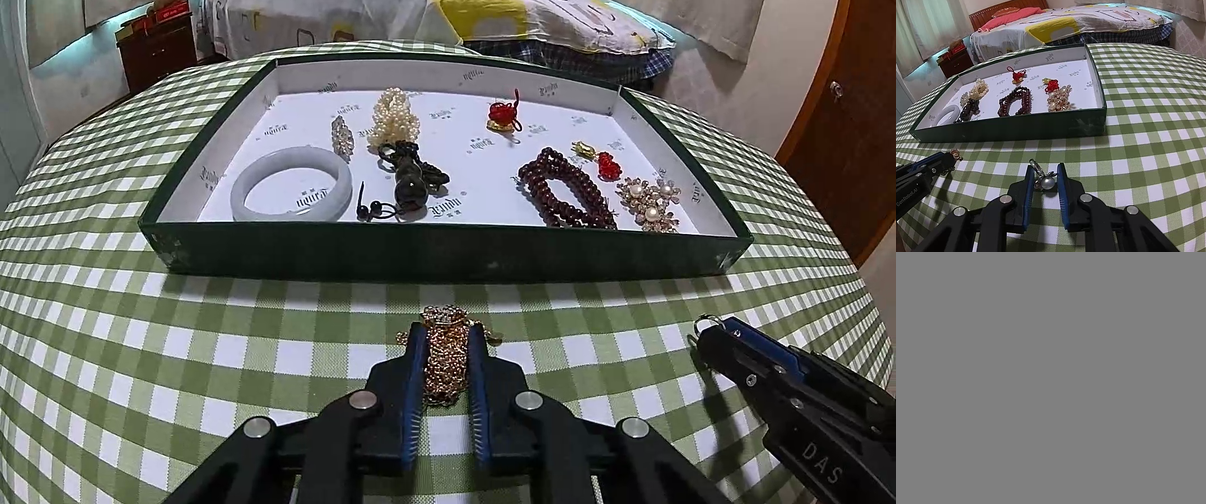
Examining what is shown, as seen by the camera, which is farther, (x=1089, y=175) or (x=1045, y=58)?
(x=1045, y=58)

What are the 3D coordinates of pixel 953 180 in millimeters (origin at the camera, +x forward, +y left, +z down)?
(143, 114, 62)

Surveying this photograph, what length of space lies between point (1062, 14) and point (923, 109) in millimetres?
789

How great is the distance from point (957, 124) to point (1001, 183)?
88 millimetres

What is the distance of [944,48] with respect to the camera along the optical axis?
1.655 m

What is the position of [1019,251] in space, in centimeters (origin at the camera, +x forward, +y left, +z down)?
(8.3, 2.3, 9.4)

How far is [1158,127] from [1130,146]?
0.045 metres

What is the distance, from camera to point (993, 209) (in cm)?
6.4

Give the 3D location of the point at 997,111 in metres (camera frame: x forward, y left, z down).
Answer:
(0.218, 0.079, -0.023)

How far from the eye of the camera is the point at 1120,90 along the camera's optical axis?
19.3cm

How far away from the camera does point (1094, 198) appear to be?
74 mm

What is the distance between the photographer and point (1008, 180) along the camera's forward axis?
0.435ft

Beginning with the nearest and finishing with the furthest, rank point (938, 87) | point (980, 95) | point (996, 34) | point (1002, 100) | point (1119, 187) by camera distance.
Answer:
point (1119, 187)
point (1002, 100)
point (980, 95)
point (938, 87)
point (996, 34)

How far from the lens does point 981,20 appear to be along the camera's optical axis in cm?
176.3

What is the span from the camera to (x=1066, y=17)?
494mm

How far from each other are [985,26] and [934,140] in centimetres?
217.1

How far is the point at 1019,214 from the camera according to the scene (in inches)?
2.63

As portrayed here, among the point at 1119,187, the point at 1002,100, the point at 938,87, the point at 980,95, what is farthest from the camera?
the point at 938,87

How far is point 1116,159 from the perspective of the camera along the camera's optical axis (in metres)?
0.125

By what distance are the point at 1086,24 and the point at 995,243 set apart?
698 millimetres

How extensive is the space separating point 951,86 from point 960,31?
2174 millimetres

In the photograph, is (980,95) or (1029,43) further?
(1029,43)

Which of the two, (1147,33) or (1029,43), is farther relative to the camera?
(1147,33)
